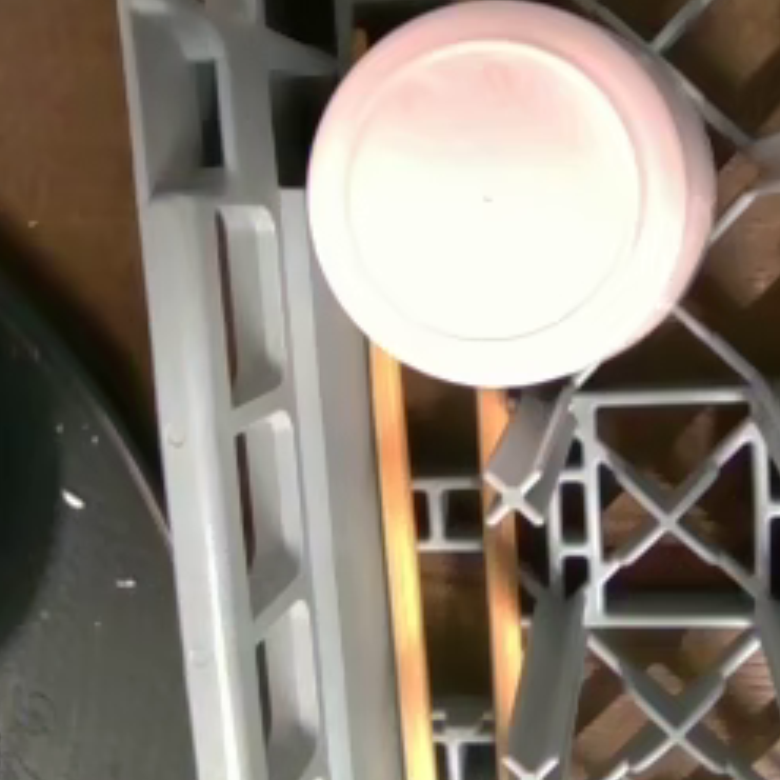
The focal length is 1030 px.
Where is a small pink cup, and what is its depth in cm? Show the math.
Position in the image: (516, 162)
Edge pixels: (422, 366), (592, 27)
Apparent size = sqrt((592 - 422)**2 + (366 - 27)**2) = 379 px
Physical size ~ 5.7 cm
Depth = focal length * physical size / apparent size = 1030 * 5.7 / 379 = 15.5 cm
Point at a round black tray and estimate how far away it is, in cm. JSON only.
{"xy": [64, 576], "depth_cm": 29.2}
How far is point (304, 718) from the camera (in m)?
0.215
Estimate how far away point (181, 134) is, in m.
0.173
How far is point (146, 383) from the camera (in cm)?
28.2
